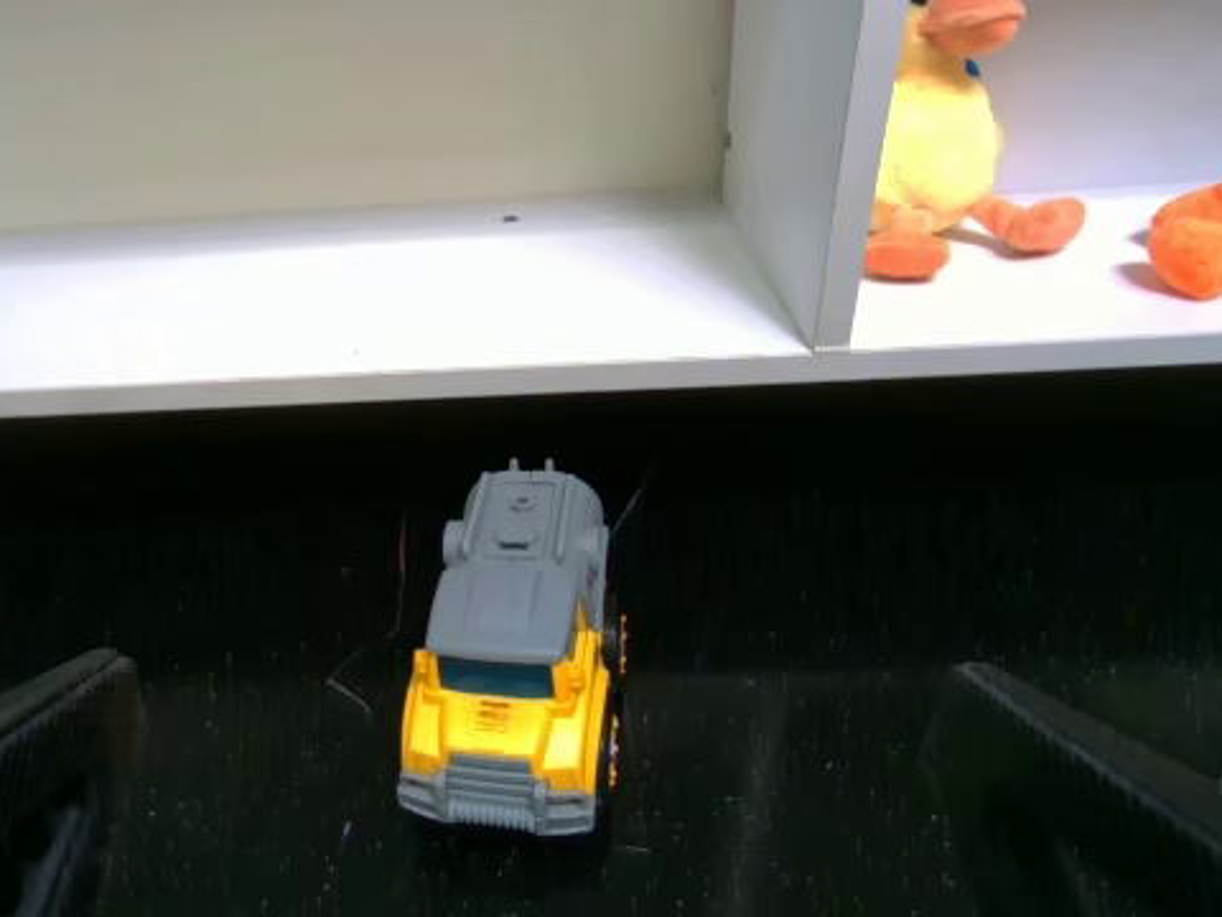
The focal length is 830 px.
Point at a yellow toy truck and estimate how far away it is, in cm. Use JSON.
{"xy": [518, 663], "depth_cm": 22.2}
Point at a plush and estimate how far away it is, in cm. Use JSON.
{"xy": [943, 138], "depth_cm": 33.3}
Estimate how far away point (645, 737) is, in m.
0.273
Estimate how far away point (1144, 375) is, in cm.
43.7
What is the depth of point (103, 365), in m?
0.324
